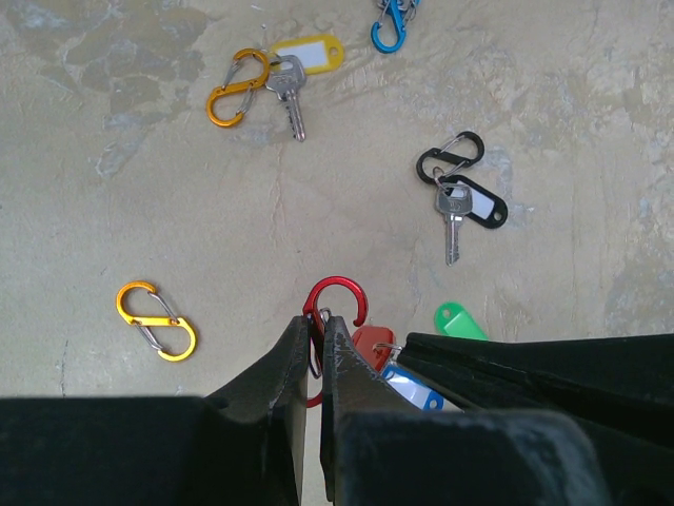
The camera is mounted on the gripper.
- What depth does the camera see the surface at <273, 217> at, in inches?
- approx. 9.6 inches
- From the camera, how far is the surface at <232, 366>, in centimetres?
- approx. 23.2 centimetres
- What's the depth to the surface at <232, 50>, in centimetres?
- approx. 24.8 centimetres
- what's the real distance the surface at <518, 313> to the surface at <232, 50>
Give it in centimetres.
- approx. 24.8 centimetres
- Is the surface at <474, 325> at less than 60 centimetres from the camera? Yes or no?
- yes
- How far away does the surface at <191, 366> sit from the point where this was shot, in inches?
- approx. 9.0 inches
